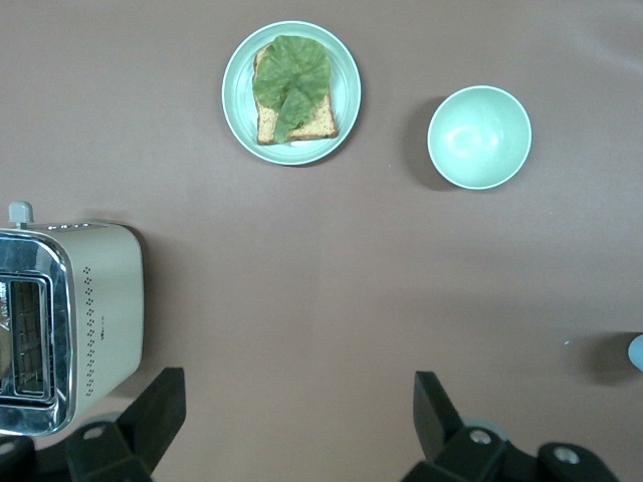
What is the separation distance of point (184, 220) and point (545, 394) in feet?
2.045

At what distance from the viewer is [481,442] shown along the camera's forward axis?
10.2 cm

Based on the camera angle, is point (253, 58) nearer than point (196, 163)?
Yes

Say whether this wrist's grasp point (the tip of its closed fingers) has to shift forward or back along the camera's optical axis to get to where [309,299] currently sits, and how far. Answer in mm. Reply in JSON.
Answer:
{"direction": "forward", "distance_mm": 444}

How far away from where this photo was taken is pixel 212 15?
56.9 cm

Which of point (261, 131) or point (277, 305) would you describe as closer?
point (261, 131)

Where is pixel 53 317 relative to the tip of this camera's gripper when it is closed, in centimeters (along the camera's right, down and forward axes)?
(-30.4, 2.2, 28.4)

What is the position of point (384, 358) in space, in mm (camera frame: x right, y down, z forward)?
(94, 179, 611)

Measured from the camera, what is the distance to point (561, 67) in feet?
1.796

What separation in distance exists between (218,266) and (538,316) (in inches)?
19.58

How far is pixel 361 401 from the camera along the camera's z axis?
0.620 m

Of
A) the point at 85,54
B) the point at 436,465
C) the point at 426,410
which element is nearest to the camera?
the point at 436,465

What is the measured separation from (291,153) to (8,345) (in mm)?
434

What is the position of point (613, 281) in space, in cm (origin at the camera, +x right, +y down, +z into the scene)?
(43.0, 5.4, 57.5)

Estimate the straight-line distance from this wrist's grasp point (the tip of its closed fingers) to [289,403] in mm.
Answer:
505

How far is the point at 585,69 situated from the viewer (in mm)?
546

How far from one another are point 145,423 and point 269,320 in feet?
1.653

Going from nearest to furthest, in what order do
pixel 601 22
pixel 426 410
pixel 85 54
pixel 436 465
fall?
pixel 436 465, pixel 426 410, pixel 601 22, pixel 85 54

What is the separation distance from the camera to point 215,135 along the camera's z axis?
58.9 centimetres

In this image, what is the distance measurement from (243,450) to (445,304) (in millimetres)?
408

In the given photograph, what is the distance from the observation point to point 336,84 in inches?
22.14

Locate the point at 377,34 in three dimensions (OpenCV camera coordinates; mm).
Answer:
(76, -304, 558)

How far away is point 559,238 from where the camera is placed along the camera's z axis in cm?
57.4

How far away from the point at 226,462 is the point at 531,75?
2.516 ft

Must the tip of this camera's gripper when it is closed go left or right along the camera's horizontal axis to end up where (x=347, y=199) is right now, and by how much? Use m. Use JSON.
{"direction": "right", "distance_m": 0.044}

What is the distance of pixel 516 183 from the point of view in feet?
1.867
